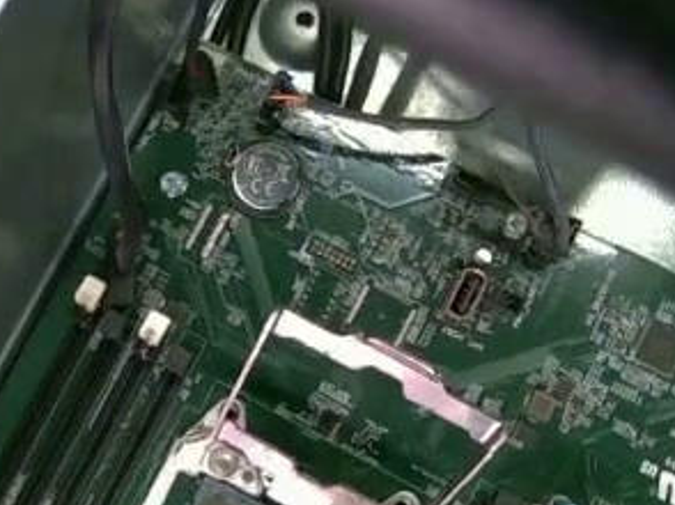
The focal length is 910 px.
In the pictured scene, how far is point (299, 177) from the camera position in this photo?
270 mm

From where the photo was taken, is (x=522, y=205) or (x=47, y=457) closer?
(x=47, y=457)

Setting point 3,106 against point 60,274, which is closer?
point 3,106

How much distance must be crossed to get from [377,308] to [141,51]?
0.328 ft

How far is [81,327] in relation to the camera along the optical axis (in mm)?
252

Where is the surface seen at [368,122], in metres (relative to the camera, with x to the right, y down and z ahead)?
(0.009, -0.039, 0.274)

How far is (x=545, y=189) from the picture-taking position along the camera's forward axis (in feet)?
0.94

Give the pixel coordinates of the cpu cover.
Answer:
(384, 373)

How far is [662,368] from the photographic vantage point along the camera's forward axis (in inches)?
10.86

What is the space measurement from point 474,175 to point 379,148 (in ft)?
0.09

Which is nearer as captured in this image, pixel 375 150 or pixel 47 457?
pixel 47 457

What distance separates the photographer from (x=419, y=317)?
27.1cm

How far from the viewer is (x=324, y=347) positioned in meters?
0.26

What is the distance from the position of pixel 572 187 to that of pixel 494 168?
23 millimetres

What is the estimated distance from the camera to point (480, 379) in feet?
0.89

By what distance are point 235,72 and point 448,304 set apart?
0.09 meters

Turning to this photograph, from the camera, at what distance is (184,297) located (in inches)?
10.46

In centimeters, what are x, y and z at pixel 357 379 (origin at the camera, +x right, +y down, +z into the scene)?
(0.5, 3.7, 26.7)
